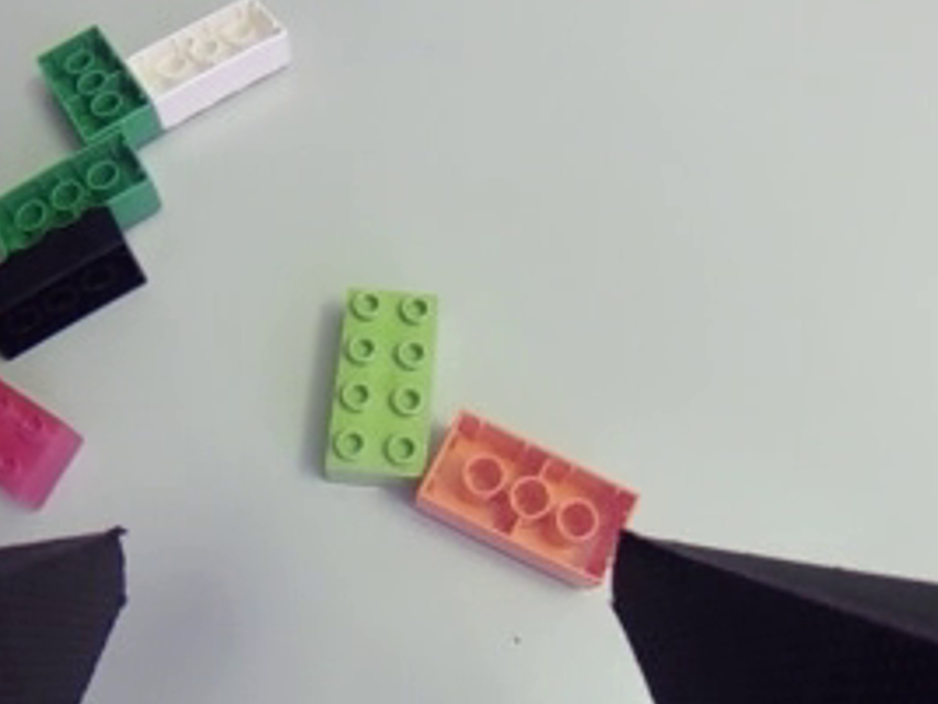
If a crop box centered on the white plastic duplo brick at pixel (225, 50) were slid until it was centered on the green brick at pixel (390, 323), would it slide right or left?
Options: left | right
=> right
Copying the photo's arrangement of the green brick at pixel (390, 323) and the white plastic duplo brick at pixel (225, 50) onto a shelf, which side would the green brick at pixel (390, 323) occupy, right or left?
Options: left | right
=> right
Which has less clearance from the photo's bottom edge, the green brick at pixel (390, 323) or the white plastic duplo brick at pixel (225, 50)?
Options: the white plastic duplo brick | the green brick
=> the green brick
